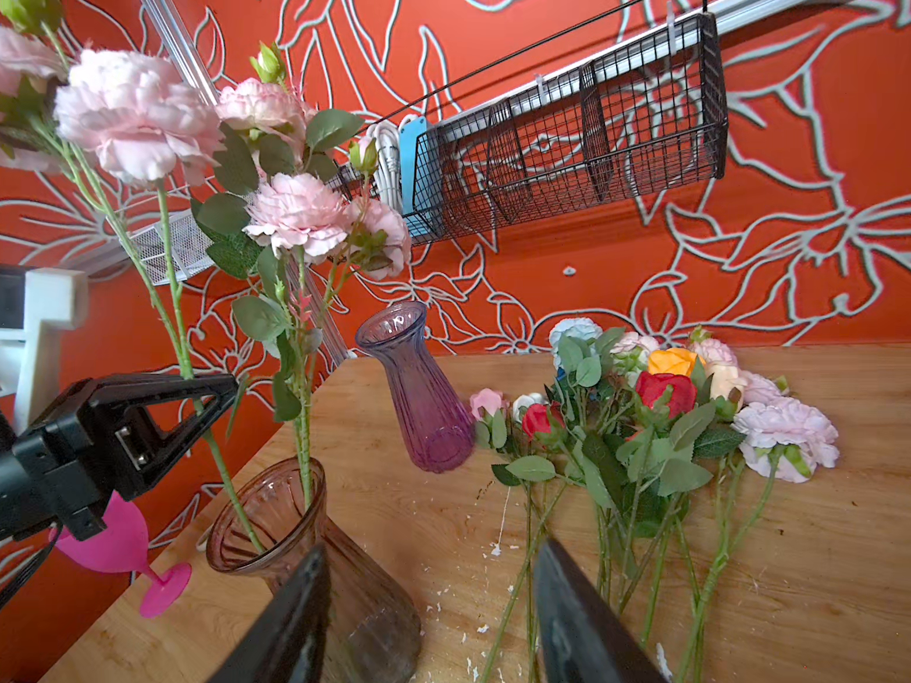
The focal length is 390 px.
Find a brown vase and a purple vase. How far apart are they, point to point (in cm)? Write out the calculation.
Brown vase: pixel (373, 648), depth ≈ 34.4 cm
Purple vase: pixel (434, 420), depth ≈ 53.3 cm
Offset in the image plane ≈ 16.0 cm
Depth offset = 53.3 − 34.4 = 18.9 cm
Distance = √(offset in the image plane² + depth offset²) = √(16.0² + 18.9²) = 24.8 cm
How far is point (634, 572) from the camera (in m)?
0.373
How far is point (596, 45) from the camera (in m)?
0.472
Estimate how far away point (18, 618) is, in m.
0.557
